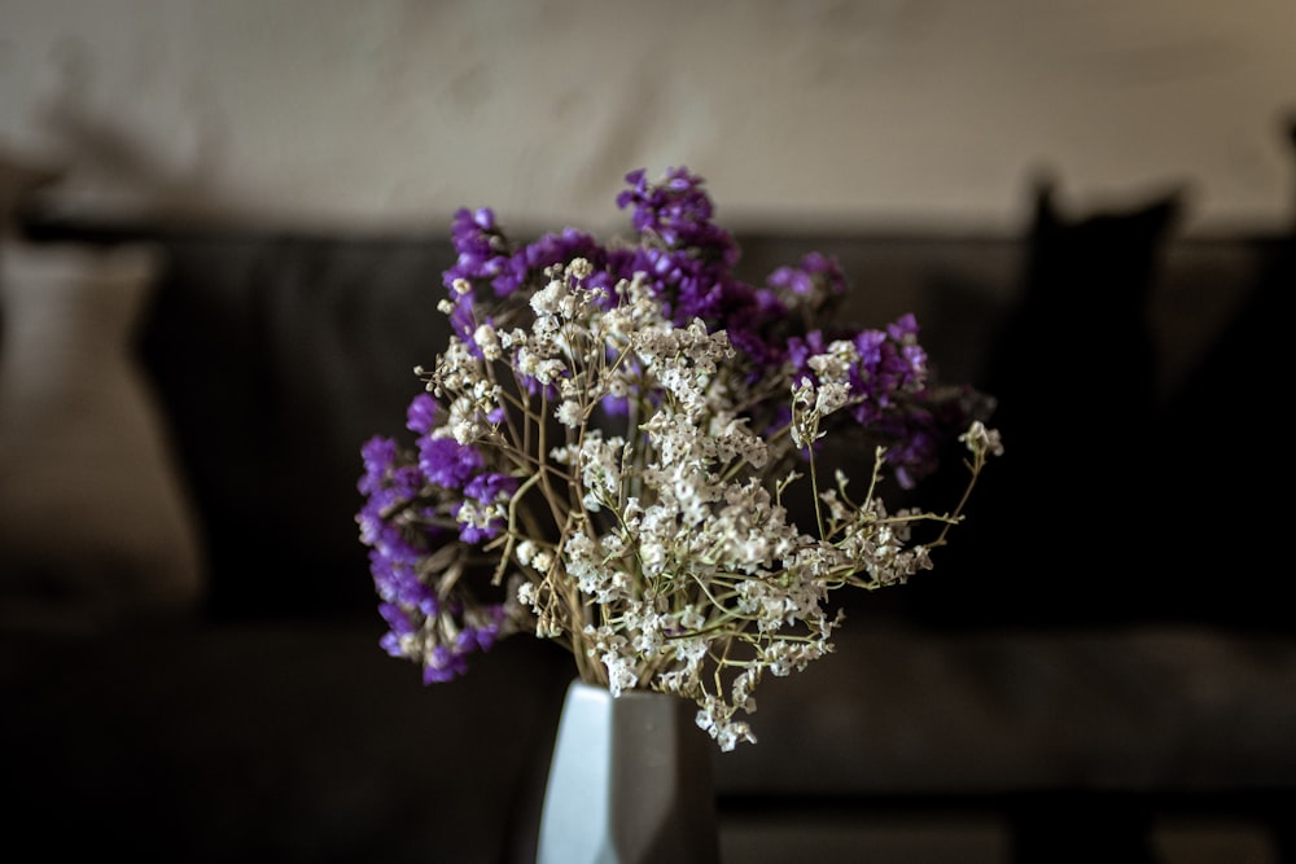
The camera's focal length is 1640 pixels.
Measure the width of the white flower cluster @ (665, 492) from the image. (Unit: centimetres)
I'd estimate 19.9 cm.

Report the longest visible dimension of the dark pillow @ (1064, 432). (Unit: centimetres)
38.5 cm, roughly.

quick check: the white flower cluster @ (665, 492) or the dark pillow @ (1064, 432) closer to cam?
The white flower cluster is the nearer one.

